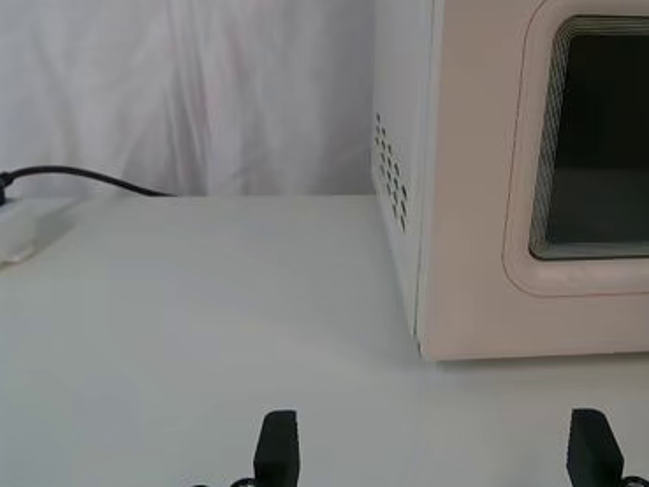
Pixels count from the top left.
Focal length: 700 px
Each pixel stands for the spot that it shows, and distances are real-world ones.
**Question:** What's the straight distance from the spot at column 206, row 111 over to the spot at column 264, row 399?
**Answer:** 14.8 inches

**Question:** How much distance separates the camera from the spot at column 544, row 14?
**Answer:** 11.9 inches

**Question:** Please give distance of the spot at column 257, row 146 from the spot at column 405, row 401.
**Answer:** 15.1 inches

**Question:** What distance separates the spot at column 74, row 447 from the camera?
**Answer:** 13.7 inches

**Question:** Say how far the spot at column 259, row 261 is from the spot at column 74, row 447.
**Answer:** 8.1 inches

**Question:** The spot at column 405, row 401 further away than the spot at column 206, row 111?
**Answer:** no

